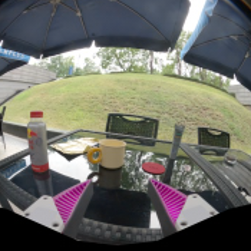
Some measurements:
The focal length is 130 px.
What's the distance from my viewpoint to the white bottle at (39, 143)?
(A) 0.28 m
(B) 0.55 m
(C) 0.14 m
A
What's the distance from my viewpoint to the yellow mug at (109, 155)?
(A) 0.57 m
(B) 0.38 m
B
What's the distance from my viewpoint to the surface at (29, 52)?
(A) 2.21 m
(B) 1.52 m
B
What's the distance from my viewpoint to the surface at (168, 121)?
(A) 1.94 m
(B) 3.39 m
B
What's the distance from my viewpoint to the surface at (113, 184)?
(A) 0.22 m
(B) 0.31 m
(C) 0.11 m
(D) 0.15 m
B
